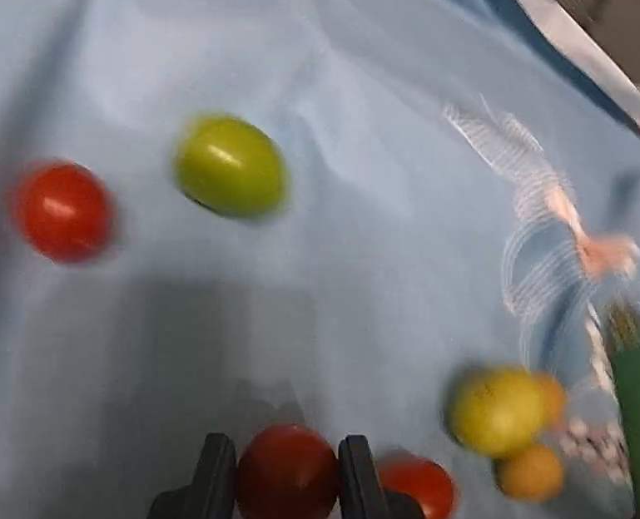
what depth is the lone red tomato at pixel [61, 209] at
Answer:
~132 mm
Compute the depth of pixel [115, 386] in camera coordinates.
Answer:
~136 mm
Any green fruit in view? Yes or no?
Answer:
yes
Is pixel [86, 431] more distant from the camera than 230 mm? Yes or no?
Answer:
no
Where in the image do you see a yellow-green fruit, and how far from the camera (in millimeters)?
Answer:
[495, 409], 176 mm
